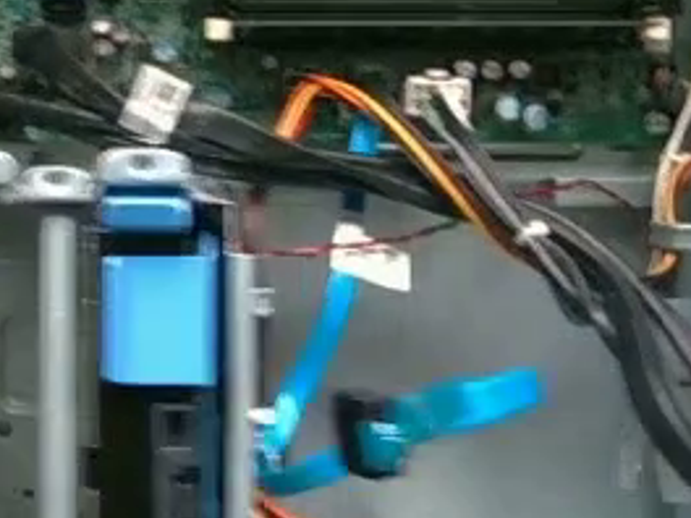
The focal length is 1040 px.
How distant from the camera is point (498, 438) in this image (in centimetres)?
38.2

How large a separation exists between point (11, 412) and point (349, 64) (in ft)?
0.550

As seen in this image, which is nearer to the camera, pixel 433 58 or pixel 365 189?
pixel 365 189

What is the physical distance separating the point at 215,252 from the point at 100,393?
0.038m

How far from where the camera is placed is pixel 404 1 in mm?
344

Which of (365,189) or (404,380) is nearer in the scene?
(365,189)

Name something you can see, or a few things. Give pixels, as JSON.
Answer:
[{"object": "blue data cable", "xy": [396, 430]}]

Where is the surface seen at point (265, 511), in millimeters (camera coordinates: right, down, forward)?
(-21, 66, 276)

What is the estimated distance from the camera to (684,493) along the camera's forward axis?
324 millimetres

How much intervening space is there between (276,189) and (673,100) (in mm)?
146

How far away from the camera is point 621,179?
1.207 feet

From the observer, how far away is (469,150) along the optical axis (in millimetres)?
307

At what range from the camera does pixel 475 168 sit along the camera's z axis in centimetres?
30.4

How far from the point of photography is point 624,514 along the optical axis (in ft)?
1.269

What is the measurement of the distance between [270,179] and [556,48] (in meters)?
0.119

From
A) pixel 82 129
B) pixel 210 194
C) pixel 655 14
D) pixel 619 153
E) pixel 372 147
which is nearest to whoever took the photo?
pixel 210 194

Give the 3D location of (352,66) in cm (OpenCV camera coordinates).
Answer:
(0.2, -6.3, 34.1)

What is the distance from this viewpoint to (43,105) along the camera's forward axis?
28.7cm
